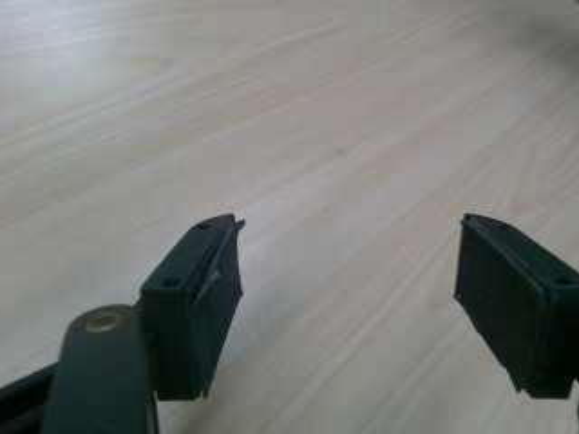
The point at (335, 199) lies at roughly 176 mm from the camera.
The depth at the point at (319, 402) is 131 mm.
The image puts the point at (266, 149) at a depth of 182 mm.
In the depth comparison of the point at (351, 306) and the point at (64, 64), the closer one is the point at (351, 306).
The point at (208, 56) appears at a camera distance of 203 mm.
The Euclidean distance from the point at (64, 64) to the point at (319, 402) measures 176 mm.
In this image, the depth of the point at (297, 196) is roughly 172 mm.
